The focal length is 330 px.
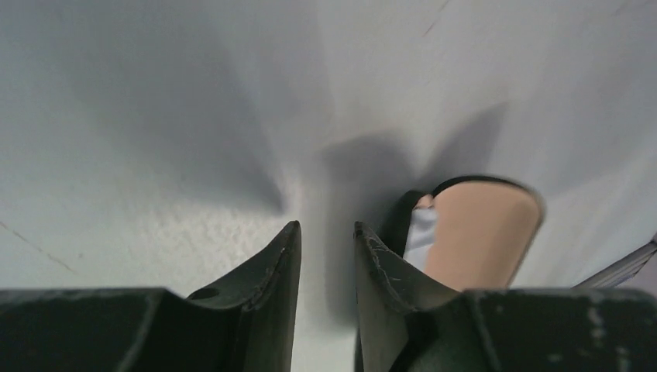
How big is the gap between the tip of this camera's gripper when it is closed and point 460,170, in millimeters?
89

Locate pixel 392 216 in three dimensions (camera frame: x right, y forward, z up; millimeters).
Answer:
(34, 181, -16)

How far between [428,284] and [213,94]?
8.4 centimetres

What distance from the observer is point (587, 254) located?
41.7 cm

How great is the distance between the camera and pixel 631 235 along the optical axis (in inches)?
18.15

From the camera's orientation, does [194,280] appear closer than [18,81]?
No

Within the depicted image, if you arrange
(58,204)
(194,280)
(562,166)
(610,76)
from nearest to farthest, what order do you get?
(58,204) → (194,280) → (610,76) → (562,166)

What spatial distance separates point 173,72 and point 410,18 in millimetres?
83

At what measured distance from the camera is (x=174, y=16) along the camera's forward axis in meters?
0.09

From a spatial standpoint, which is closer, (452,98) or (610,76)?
(452,98)

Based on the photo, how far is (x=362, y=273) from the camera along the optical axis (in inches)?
4.05

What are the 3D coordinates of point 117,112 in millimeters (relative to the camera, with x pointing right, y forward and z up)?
(-62, 96, 22)

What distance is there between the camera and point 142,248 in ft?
0.42

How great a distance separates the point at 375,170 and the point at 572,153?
0.17 meters

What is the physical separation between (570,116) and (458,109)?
10.1 centimetres

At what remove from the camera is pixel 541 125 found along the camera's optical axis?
19.8cm

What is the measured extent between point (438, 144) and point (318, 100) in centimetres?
7.4

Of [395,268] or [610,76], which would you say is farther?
[610,76]

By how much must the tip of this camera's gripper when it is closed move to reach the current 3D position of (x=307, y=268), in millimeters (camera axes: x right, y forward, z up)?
(-10, 30, -26)

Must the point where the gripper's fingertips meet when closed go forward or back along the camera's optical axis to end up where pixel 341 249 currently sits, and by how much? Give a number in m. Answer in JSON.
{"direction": "forward", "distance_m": 0.033}

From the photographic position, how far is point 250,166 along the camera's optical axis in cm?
12.7

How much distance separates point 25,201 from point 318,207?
103 mm

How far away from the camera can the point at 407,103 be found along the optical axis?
0.468 feet

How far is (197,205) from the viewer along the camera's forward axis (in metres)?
0.13

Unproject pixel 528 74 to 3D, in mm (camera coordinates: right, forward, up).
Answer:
(100, 166, 57)

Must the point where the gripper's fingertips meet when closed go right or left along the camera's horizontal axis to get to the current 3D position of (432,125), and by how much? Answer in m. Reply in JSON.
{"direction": "right", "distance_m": 0.050}

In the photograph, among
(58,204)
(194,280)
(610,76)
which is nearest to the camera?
(58,204)
